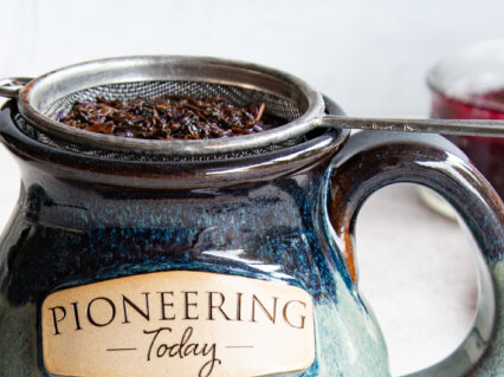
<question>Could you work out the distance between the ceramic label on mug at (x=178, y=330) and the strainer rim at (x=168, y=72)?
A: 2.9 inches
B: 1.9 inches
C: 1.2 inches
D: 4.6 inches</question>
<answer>A: 2.9 inches</answer>
